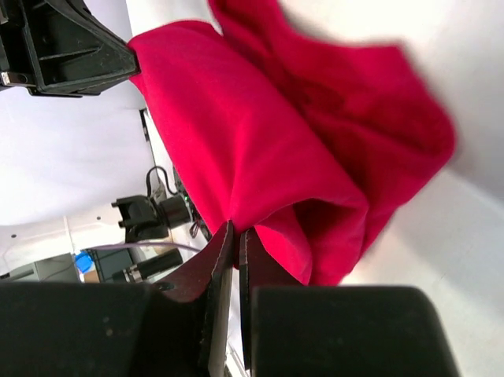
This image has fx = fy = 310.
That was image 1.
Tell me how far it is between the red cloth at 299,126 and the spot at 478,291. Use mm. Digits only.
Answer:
124
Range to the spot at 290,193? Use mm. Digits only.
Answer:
145
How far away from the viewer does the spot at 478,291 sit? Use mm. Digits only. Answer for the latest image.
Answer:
153
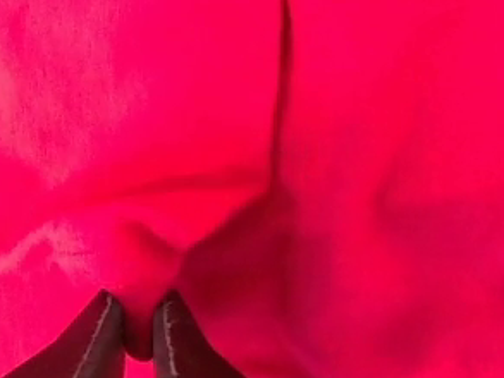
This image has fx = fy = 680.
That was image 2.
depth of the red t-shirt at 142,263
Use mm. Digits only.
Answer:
142
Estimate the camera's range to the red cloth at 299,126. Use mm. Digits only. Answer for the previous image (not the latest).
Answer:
168
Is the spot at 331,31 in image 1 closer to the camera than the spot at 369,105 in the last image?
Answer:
no
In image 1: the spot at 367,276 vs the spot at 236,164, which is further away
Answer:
spot at 367,276
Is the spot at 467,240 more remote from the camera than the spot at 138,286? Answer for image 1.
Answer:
yes
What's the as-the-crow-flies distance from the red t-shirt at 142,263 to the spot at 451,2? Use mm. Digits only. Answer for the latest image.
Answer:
77
